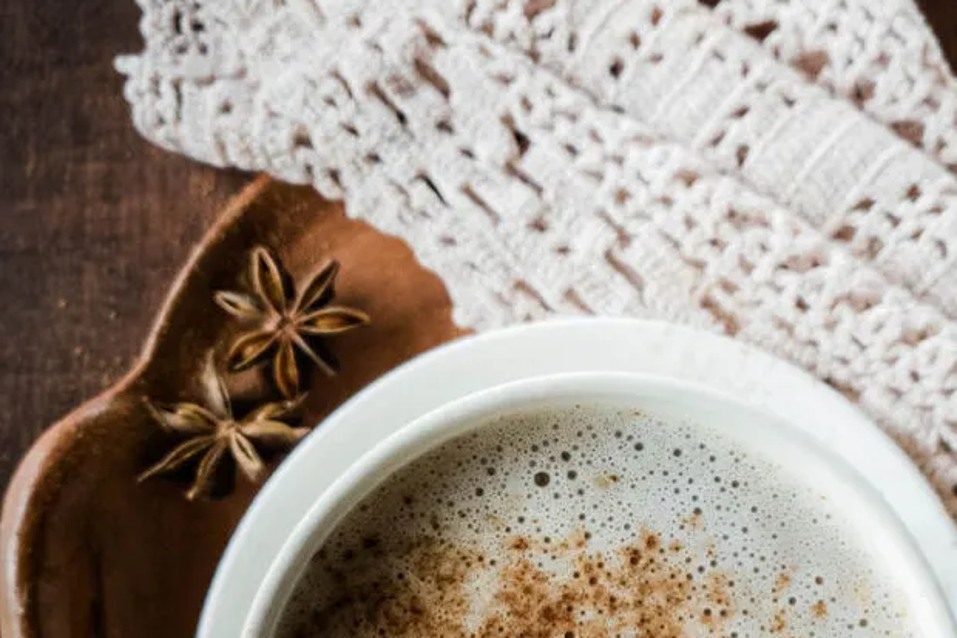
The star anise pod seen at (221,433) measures 2.3 centimetres across.
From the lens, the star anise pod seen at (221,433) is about 29.8 centimetres away.
